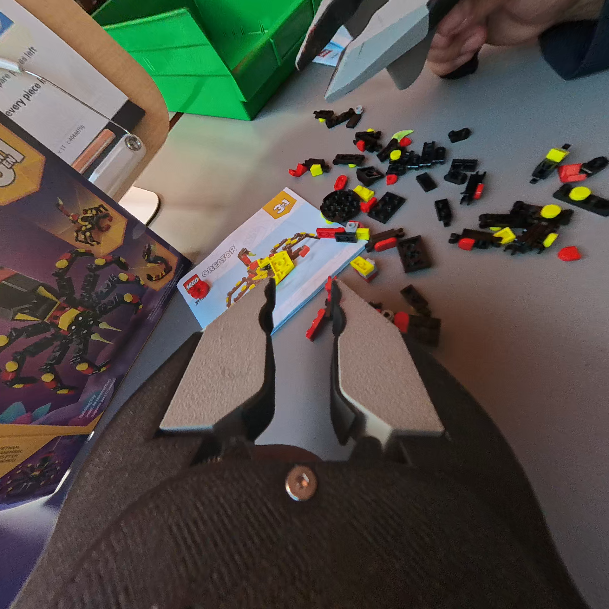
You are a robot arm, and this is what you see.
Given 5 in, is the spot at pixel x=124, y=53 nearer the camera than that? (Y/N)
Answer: N
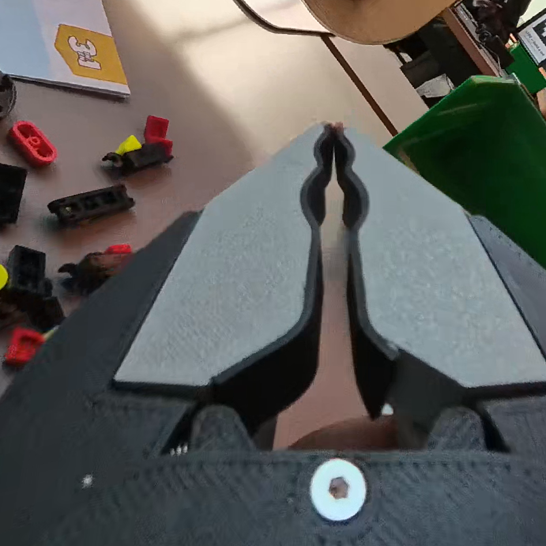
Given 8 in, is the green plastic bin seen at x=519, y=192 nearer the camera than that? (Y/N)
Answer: N
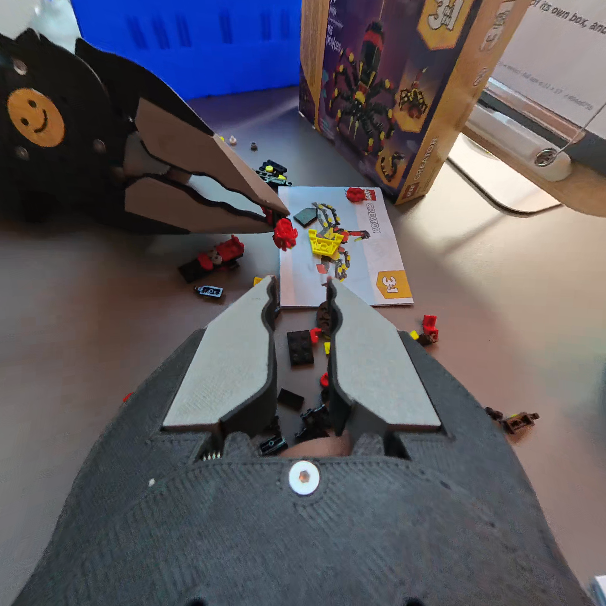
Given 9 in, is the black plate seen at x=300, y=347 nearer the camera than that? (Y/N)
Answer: Y
